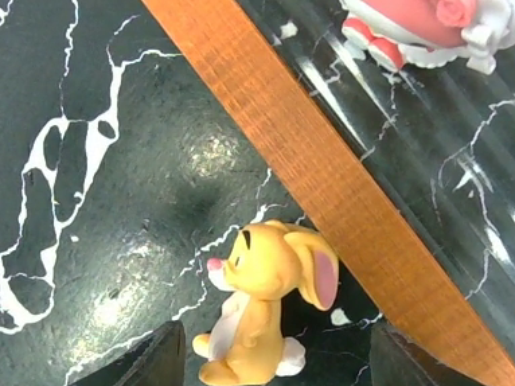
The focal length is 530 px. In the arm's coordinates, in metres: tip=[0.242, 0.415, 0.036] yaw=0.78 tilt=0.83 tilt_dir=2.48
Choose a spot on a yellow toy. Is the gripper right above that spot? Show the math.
Yellow toy: at (274, 260)
Spot straight below the gripper: (278, 332)
Offset right in the image ≈ 0.000 m
Offset up in the image ≈ 0.021 m
Image right, in the arm's axes = (cos(yaw), sin(yaw)) = (cos(0.78), sin(0.78)) = (0.711, 0.703)
Image up, in the arm's axes = (-sin(yaw), cos(yaw)) = (-0.703, 0.711)
Move = offset right × image right + offset up × image up = 0.000 × (0.711, 0.703) + 0.021 × (-0.703, 0.711) = (-0.015, 0.015) m
Target = tip + move = (0.242, 0.415) + (-0.015, 0.015) = (0.227, 0.430) m
Distance to move = √((-0.015)² + 0.015²) = 0.021 m
Lined up (within 0.02 m)? 0.021 ≥ 0.02, so no
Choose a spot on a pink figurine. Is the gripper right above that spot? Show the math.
Pink figurine: at (430, 2)
Spot straight below the gripper: (278, 332)
Offset right in the image ≈ 0.036 m
Offset up in the image ≈ 0.069 m
Image right, in the arm's axes = (cos(yaw), sin(yaw)) = (cos(0.78), sin(0.78)) = (0.711, 0.703)
Image up, in the arm's axes = (-sin(yaw), cos(yaw)) = (-0.703, 0.711)
Move = offset right × image right + offset up × image up = 0.036 × (0.711, 0.703) + 0.069 × (-0.703, 0.711) = (-0.023, 0.074) m
Target = tip + move = (0.242, 0.415) + (-0.023, 0.074) = (0.219, 0.489) m
Distance to move = √((-0.023)² + 0.074²) = 0.077 m
Lined up (within 0.02 m)? 0.077 ≥ 0.02, so no
